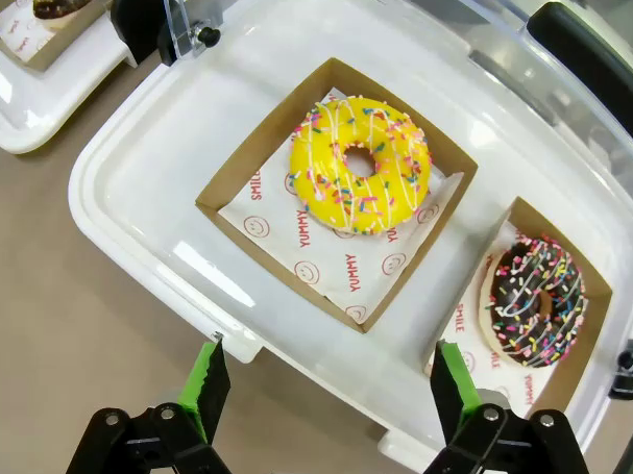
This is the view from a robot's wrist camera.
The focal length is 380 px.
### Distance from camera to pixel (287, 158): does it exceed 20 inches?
no

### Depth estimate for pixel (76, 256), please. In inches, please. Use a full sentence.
The distance from the camera to pixel (76, 256) is 9.1 inches.

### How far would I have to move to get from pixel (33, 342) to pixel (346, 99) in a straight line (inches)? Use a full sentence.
In the real scene, pixel (33, 342) and pixel (346, 99) are separated by 11.3 inches, point to point.

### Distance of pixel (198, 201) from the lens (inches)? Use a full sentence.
Pixel (198, 201) appears at a camera distance of 8.6 inches.

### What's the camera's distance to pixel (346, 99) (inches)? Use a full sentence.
Looking through the camera, pixel (346, 99) is about 9.4 inches away.

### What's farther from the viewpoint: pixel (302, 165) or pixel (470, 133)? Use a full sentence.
Of the pair pixel (302, 165) and pixel (470, 133), the one farther out is pixel (470, 133).

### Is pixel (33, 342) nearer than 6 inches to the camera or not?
no

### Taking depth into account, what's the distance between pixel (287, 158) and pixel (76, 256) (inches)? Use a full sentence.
A straight line from pixel (287, 158) to pixel (76, 256) would be 6.6 inches long.

